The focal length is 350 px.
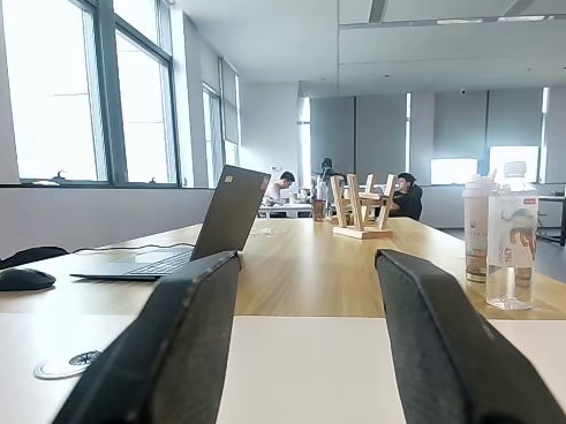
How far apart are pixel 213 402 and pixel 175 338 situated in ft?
0.080

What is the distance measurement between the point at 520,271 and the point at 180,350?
54.0cm

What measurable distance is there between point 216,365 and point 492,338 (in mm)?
57

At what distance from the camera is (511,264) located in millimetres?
471

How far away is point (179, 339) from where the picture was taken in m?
0.061

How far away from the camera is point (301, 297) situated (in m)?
0.599

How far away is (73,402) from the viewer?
56mm

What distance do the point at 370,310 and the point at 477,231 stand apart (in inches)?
10.01

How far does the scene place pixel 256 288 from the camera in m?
0.669

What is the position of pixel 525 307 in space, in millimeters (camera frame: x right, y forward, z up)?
(345, 474, -135)

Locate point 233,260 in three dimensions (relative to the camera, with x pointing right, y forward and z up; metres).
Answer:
(-0.014, 0.096, -0.013)

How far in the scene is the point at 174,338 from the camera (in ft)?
0.200

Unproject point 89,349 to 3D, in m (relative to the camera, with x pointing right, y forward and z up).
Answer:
(-0.207, 0.370, -0.148)

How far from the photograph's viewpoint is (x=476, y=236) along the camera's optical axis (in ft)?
2.002

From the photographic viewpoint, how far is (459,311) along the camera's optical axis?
0.062 metres

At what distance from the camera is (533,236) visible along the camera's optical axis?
0.468 metres
